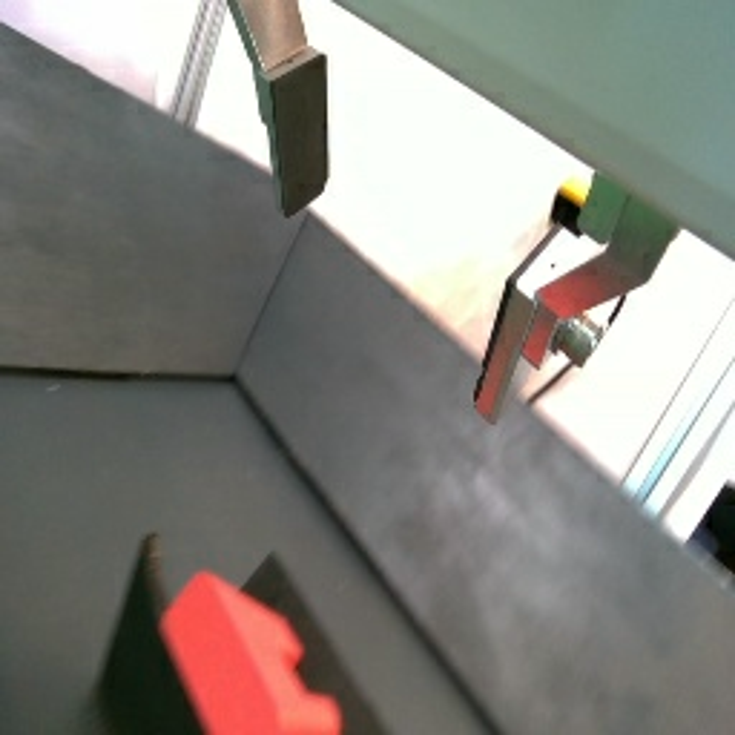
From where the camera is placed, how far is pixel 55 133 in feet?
1.22

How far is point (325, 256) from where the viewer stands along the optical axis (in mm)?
578

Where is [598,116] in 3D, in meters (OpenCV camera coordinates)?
(0.033, -0.027, 0.062)

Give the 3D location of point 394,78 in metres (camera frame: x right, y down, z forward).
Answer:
(0.054, -0.328, 0.670)

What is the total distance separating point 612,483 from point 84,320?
18.95 inches

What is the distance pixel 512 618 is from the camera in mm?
365

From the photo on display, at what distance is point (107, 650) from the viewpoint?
21.6 centimetres

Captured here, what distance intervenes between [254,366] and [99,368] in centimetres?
16.2

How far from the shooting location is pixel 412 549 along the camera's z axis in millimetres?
397

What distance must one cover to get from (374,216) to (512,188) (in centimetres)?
19.8

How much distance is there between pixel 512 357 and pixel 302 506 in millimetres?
331

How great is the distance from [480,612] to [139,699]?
0.865 ft

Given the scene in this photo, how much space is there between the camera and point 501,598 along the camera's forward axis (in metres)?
0.37

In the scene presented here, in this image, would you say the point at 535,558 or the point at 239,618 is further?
the point at 535,558

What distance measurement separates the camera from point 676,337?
47.0 cm

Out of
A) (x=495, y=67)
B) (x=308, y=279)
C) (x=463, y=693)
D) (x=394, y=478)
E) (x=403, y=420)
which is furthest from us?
(x=308, y=279)

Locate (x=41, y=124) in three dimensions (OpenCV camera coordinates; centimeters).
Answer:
(-25.8, -15.0, 36.2)

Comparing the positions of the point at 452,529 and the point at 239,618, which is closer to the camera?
the point at 239,618

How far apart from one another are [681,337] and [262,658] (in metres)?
0.49

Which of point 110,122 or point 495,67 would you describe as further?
point 110,122

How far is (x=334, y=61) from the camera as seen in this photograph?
0.73m

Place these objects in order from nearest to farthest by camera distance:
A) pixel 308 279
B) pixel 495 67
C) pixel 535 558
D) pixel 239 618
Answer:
pixel 495 67, pixel 239 618, pixel 535 558, pixel 308 279

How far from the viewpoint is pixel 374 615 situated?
0.36 meters
